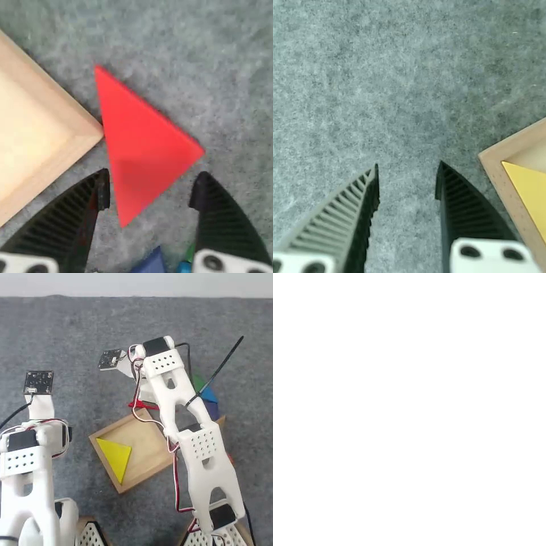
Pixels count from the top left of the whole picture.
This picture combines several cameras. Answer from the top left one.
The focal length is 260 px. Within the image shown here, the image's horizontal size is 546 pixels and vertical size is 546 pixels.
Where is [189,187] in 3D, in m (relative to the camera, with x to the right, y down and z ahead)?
(0.031, 0.030, 0.152)

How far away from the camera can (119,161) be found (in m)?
0.13

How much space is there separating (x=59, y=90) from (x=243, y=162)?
0.10 meters

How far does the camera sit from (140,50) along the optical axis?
11.6 cm

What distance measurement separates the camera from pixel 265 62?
0.12 metres

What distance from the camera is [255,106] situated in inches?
5.07

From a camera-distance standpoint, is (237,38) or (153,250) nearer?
(237,38)

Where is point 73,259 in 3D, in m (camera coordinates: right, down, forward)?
(-0.020, 0.038, 0.079)

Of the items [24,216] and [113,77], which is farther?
[24,216]

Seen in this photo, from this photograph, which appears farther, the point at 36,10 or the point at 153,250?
the point at 153,250

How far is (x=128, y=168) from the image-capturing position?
133 millimetres

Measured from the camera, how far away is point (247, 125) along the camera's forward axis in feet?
0.44

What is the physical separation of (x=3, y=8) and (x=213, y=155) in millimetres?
123

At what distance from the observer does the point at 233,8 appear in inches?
4.28

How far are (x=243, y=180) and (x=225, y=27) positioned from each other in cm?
8.5

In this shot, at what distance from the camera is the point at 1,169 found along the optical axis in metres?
0.14

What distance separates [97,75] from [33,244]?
7.1 cm

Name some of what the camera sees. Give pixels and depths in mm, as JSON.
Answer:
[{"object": "square wooden tray", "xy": [8, 131], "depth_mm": 132}, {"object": "grey carpet", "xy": [236, 68], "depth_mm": 120}]
